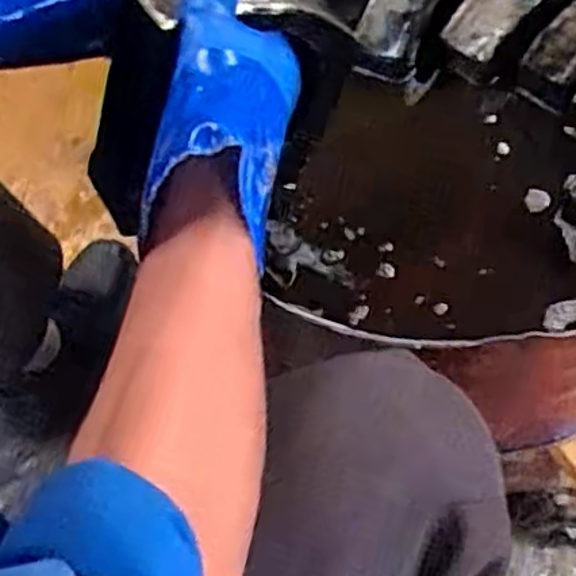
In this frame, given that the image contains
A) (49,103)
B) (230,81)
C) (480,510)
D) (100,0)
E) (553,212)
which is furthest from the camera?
(49,103)

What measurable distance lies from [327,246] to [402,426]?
333mm

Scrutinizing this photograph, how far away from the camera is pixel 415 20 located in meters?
0.755

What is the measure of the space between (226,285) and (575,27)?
49.7 cm

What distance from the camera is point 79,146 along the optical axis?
1244 millimetres

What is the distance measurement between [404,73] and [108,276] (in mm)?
453

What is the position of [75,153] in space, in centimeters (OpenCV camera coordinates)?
(-32.4, -20.6, 123.8)

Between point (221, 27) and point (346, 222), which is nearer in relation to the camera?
point (221, 27)

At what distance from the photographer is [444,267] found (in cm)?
67.4

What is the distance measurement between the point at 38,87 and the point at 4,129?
80 mm

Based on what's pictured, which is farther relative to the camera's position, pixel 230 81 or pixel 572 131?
pixel 572 131

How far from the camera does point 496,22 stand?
735 millimetres

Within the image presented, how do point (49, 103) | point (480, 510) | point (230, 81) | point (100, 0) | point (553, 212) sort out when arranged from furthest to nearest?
1. point (49, 103)
2. point (553, 212)
3. point (100, 0)
4. point (230, 81)
5. point (480, 510)

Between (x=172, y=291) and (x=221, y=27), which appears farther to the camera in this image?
(x=221, y=27)

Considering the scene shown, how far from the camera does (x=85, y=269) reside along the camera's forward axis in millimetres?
1004

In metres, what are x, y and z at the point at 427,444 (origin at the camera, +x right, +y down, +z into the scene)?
(0.066, 0.074, 0.374)

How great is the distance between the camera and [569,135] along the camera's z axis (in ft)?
2.371

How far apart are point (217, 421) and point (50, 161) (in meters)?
0.971

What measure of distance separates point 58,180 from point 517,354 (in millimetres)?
851

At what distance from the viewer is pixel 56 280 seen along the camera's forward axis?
3.128 feet

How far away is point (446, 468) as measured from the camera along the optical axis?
37.0 cm

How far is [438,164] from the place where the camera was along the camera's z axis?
0.733 m

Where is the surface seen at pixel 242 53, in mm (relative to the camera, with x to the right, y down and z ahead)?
(-26, -134, 456)
